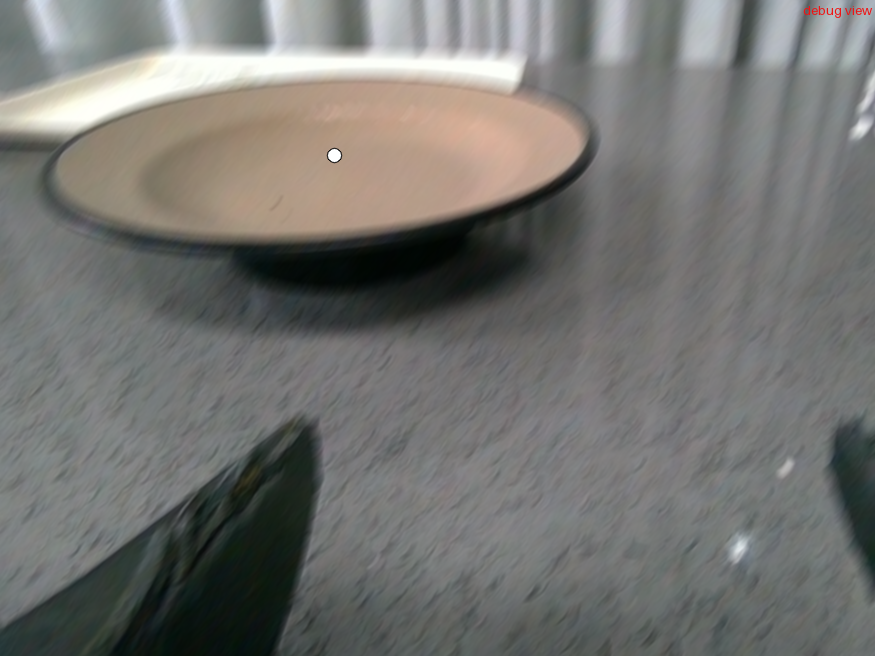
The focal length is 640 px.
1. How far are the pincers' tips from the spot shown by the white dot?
That's about 0.273 m.
